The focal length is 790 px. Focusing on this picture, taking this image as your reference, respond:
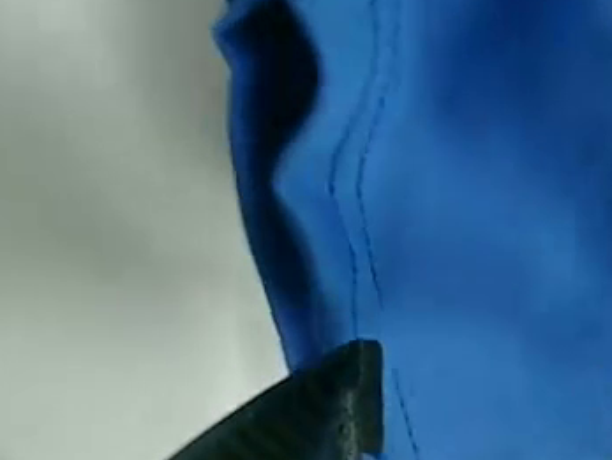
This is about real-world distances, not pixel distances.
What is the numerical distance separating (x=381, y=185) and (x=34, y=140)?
5.6 centimetres

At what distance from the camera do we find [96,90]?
0.134m

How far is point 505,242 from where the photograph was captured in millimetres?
136

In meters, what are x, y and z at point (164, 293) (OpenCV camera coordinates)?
(-0.024, 0.011, 0.144)

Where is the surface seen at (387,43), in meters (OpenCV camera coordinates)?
(0.013, -0.029, 0.126)

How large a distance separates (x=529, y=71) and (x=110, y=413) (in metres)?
0.097

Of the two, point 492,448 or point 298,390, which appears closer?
point 298,390

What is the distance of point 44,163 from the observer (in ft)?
0.453

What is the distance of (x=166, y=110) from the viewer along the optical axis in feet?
0.439

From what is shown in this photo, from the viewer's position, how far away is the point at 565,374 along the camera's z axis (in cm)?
14.0

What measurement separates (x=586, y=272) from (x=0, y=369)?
4.15 inches

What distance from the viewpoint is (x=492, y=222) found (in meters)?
0.135

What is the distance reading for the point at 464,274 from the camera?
13.7cm

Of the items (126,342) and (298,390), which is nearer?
(298,390)

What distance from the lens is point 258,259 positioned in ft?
0.451

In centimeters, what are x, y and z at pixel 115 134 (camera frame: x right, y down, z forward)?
(-3.0, -1.5, 13.6)

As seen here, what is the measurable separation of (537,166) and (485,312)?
0.028 m

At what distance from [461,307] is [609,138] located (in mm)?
39

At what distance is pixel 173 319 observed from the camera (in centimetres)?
14.5

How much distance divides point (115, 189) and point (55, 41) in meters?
0.025
